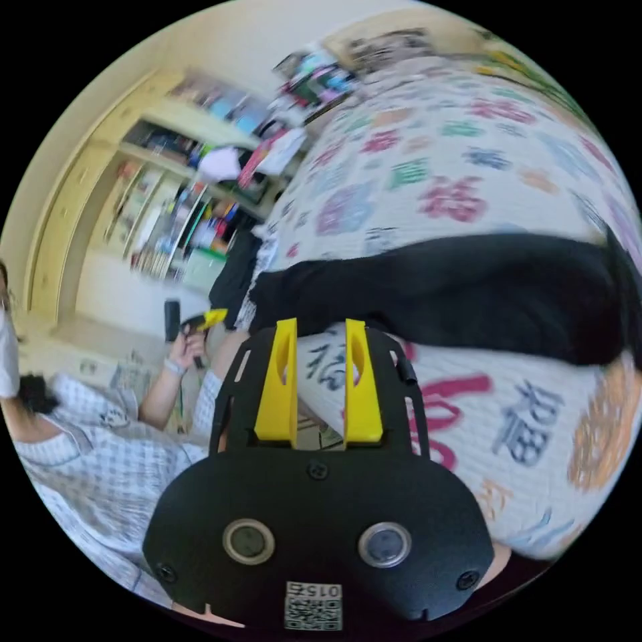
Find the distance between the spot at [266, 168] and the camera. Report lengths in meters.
1.043
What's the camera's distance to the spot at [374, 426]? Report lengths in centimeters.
6.2
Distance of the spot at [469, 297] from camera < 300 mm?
yep
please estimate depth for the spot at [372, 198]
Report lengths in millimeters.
374
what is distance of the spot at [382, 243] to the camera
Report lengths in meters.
0.329
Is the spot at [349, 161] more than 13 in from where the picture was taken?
yep
